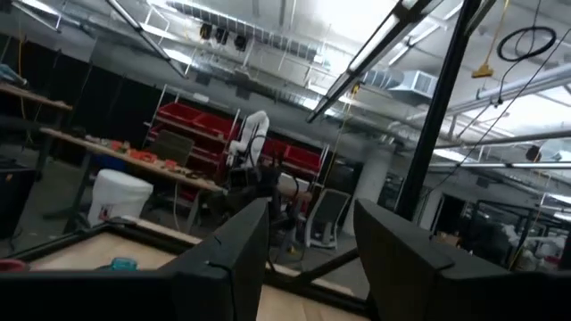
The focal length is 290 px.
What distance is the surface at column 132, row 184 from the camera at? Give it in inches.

96.0 in

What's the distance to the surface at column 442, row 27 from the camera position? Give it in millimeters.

2806 mm

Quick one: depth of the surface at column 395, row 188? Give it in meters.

4.813 m

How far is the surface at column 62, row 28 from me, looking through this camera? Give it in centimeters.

416.2 cm

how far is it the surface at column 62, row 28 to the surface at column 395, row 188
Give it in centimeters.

565.3 cm

